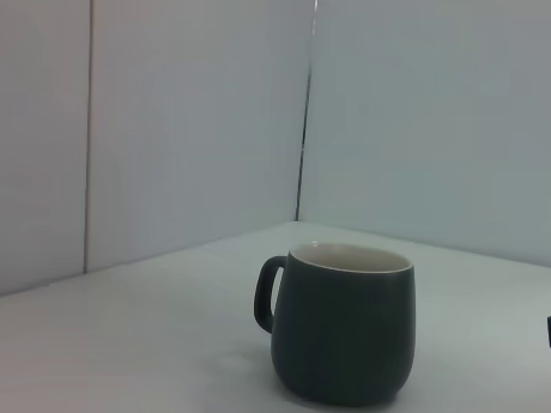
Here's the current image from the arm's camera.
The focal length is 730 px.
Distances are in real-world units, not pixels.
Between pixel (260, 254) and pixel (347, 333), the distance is 372 mm.
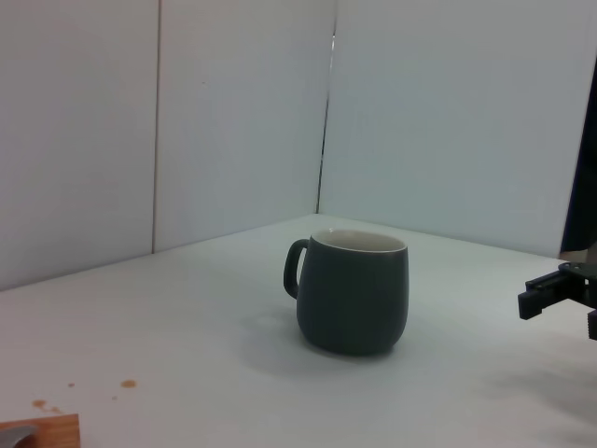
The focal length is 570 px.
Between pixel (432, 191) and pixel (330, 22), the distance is 309 mm.
